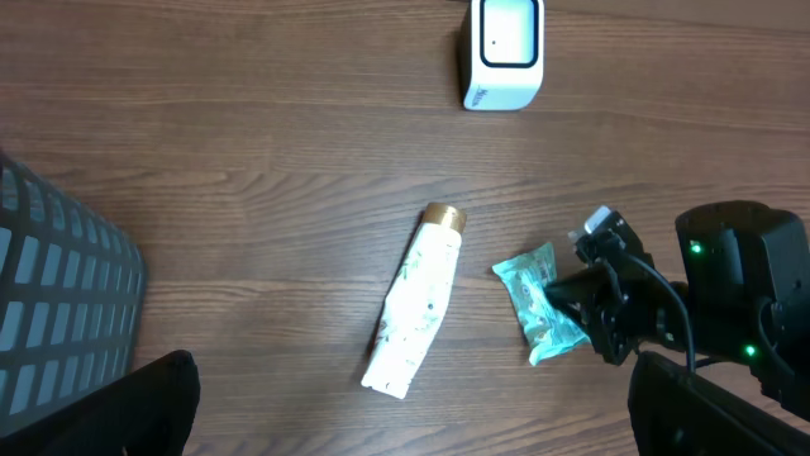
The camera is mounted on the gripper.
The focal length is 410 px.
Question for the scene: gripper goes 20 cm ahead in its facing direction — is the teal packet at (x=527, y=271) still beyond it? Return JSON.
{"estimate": true}
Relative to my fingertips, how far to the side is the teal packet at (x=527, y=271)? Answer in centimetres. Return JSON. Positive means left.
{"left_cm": -14.1}
